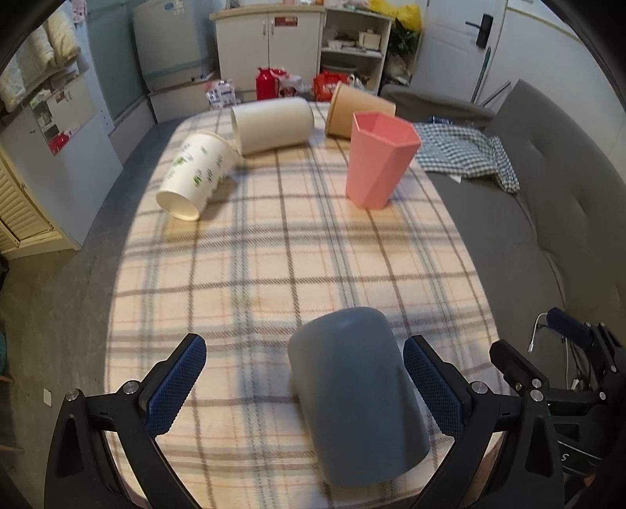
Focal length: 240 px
Input: Give me the depth of the spot at pixel 265,133.
Output: 26.4 cm
Input: Is the spot at pixel 454,294 set back farther from the camera than the spot at pixel 245,95?
Output: No
Input: Which sits in front relative to the camera, the spot at pixel 107,284 or the spot at pixel 184,265?
Output: The spot at pixel 184,265
Input: Distance of the spot at pixel 337,405 from the lens?
Output: 10.9 cm
Input: Please compute the straight-line distance between the spot at pixel 184,265 and the spot at pixel 337,405.
Output: 18.4 cm
